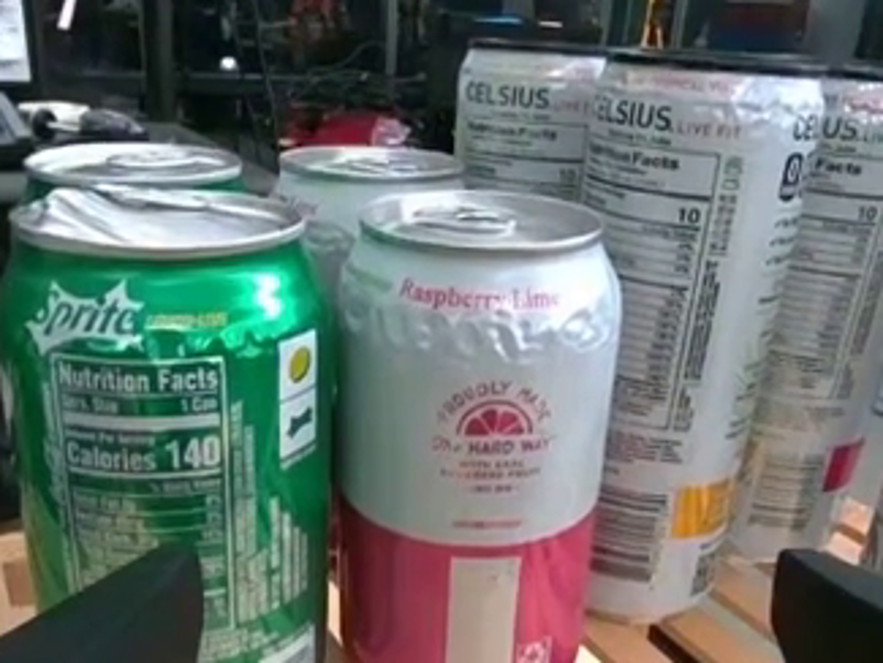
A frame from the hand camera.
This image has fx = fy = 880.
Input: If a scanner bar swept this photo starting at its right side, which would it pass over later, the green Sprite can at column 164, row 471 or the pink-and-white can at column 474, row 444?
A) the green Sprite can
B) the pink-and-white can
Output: A) the green Sprite can
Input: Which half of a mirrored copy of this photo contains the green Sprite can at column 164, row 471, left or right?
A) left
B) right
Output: B) right
